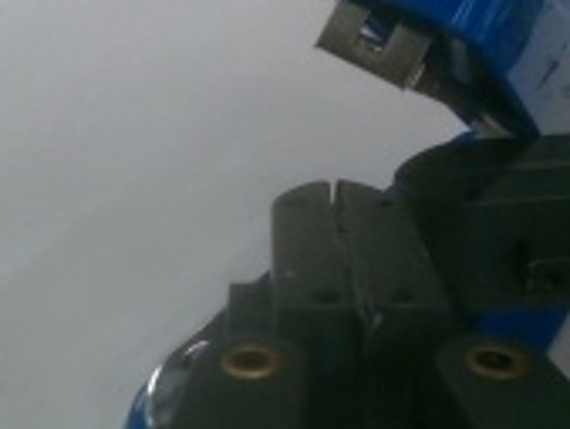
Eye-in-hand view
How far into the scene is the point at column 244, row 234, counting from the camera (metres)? Approximately 0.176 metres.
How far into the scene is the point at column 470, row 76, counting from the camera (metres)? Approximately 0.105 metres.
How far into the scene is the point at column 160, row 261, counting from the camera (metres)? Approximately 0.166 metres.
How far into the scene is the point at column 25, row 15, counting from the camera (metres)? Approximately 0.203 metres.
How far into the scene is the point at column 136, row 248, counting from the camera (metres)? Approximately 0.166 metres.
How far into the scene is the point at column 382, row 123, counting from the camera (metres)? Approximately 0.213 metres.
